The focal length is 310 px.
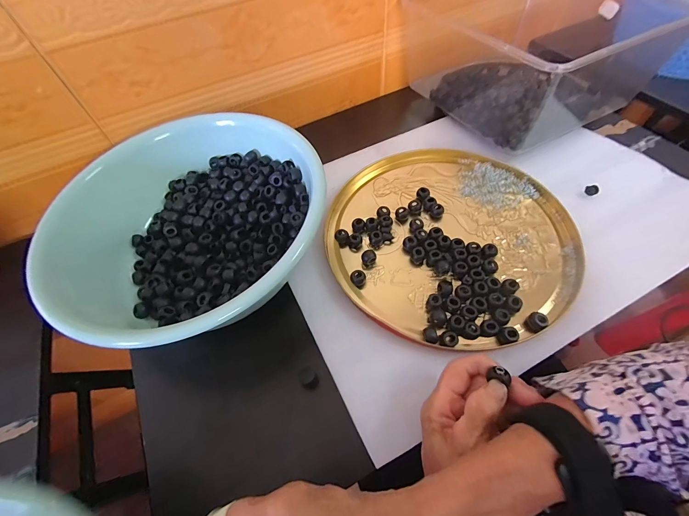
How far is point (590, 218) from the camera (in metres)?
0.406

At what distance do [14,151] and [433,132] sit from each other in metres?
0.587

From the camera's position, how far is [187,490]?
0.922ft

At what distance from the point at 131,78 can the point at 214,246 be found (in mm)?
252

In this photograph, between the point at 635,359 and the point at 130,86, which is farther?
the point at 130,86

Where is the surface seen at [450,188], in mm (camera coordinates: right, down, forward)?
(148, -97, 433)

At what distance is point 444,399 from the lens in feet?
0.829

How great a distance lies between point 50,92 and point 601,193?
27.77 inches

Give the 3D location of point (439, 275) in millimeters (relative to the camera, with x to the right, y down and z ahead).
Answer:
(109, 20, 358)

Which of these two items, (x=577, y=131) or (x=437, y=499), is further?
(x=577, y=131)

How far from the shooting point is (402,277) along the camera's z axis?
36.0 cm

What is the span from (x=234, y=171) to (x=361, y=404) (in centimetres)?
32.7

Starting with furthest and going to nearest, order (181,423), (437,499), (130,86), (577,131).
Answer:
(577,131) → (130,86) → (181,423) → (437,499)

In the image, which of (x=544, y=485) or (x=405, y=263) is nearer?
(x=544, y=485)

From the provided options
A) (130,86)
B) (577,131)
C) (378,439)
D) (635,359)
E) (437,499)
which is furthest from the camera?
(577,131)

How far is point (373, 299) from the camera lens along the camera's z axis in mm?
346

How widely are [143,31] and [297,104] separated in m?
0.228

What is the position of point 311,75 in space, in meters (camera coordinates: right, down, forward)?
(-0.054, -0.301, 0.513)

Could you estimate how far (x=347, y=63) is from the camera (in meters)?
0.527

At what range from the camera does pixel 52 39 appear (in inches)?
13.41

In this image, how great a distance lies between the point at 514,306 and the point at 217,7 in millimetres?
498

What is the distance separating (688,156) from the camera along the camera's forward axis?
0.464m

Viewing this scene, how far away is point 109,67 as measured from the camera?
1.260ft
